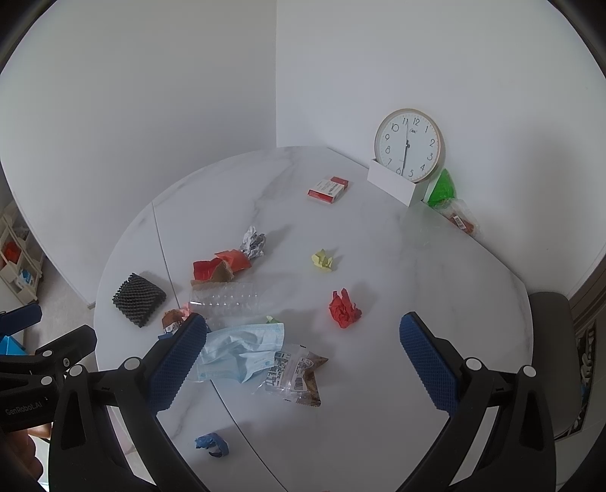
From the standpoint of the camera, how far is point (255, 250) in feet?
1.685

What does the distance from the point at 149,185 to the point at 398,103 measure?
4.093 feet

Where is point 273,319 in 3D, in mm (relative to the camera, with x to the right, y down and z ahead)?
(-53, 125, 393)

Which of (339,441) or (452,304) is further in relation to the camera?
(452,304)

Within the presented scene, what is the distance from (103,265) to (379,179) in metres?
1.614

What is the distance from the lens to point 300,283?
1.581ft

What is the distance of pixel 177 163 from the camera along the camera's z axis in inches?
42.54

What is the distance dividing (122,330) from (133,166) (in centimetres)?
95.7

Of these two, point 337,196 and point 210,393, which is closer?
point 210,393

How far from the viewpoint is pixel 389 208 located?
2.267 feet

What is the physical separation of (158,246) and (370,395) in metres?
0.603

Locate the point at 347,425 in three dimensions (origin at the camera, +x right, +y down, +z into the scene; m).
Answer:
(0.068, 0.279, 0.281)

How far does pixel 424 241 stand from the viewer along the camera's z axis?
588 millimetres

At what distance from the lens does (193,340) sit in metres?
0.093

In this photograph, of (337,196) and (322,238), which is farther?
(337,196)

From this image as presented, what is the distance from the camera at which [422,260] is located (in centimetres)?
53.7

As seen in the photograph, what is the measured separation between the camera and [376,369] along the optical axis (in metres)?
0.351

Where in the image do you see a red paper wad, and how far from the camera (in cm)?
(344, 309), 39.1 cm
